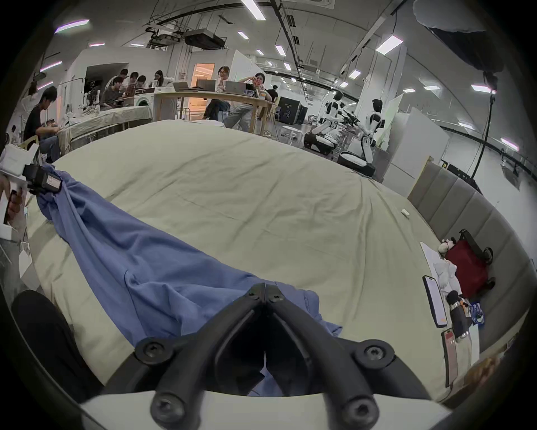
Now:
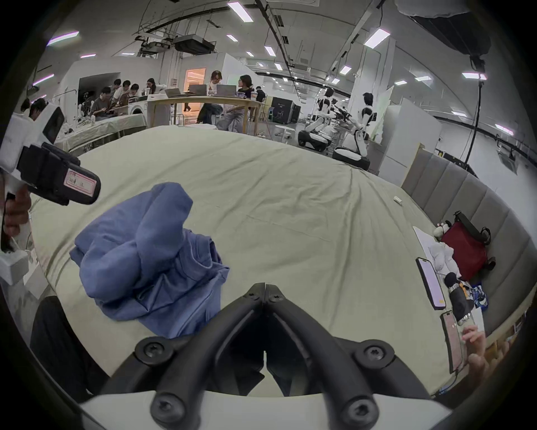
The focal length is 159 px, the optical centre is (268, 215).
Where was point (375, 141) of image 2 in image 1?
[381, 148]
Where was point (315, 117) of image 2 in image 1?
[322, 119]
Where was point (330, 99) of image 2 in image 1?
[338, 103]
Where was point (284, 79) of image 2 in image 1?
[293, 79]
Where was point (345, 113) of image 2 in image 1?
[353, 118]
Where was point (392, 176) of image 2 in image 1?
[398, 185]
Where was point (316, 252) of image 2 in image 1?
[334, 272]
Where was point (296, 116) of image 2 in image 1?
[302, 117]
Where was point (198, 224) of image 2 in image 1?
[212, 238]
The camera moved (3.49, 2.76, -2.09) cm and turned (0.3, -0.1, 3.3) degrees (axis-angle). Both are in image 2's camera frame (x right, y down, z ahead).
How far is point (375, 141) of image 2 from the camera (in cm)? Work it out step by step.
Same point in image 1: (381, 148)
Lens distortion: too large to triangulate
Depth by eye ~ 257.7 cm
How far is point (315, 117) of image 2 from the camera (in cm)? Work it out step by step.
Same point in image 1: (322, 119)
Lens distortion: too large to triangulate
Depth by eye ~ 311.7 cm
